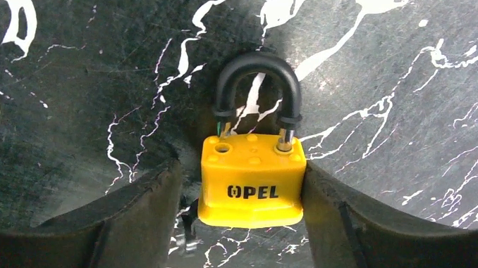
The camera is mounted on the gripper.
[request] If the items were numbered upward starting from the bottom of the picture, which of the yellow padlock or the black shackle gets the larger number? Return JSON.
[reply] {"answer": "the black shackle"}
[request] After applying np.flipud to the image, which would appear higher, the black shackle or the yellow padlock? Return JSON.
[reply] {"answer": "the yellow padlock"}
